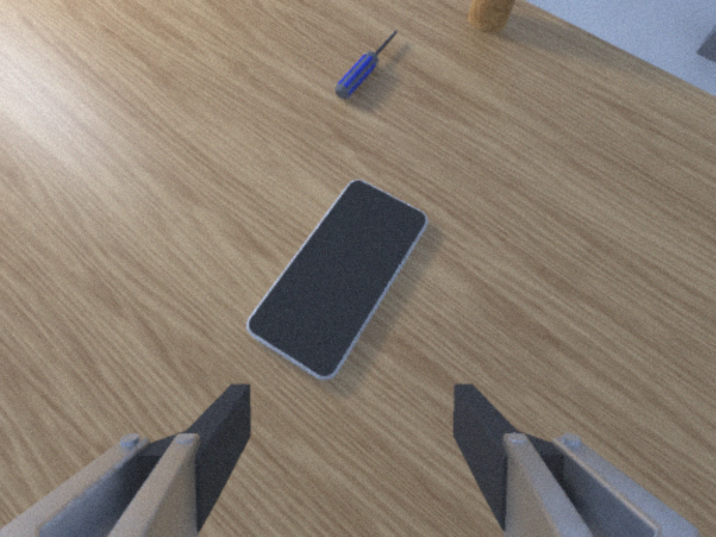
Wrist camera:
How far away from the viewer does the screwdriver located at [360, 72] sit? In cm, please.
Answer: 36.2 cm.
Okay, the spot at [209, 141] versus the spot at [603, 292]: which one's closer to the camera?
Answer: The spot at [603, 292].
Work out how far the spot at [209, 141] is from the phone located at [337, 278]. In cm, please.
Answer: 17.7 cm.
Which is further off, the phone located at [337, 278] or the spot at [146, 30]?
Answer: The spot at [146, 30].
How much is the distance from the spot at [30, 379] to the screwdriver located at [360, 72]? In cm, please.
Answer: 35.7 cm.
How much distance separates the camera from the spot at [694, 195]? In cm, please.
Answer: 33.7 cm.
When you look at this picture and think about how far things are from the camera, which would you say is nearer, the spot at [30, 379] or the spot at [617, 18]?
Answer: The spot at [30, 379].
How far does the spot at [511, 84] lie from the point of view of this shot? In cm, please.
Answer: 38.2 cm.
